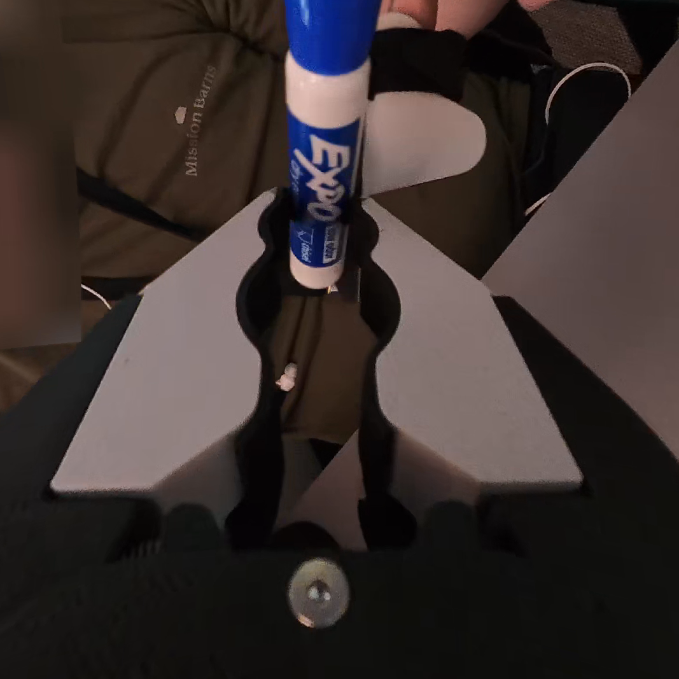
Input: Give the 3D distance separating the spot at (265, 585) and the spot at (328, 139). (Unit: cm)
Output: 7.9cm
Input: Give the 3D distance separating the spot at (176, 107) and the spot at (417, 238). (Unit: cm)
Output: 24.7cm
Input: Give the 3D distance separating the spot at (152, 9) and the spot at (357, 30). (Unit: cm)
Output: 27.3cm
